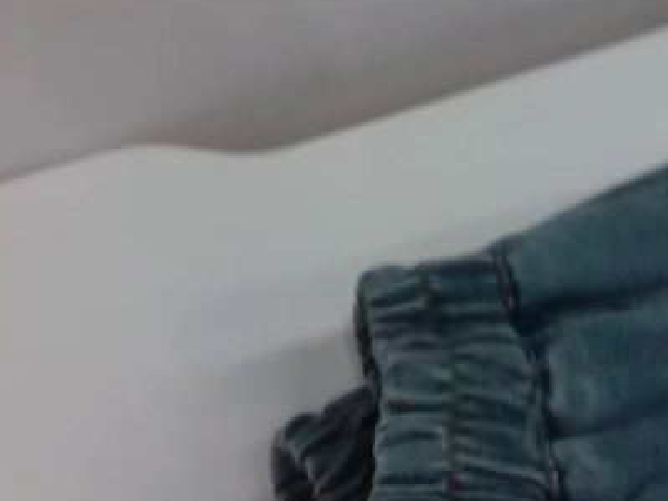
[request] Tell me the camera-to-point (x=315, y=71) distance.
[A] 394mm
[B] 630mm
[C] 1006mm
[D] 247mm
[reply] [A]
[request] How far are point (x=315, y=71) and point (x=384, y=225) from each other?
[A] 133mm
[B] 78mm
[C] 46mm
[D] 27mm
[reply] [B]
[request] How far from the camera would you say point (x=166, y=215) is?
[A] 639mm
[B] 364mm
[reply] [B]
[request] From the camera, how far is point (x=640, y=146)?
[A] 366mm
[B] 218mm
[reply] [A]
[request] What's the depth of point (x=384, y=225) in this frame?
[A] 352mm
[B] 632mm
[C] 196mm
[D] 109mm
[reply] [A]
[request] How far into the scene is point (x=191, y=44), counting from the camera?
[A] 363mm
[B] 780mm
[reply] [A]
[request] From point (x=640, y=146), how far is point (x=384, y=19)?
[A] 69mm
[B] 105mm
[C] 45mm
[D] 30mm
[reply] [B]
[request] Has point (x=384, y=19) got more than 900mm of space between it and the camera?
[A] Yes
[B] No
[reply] [B]
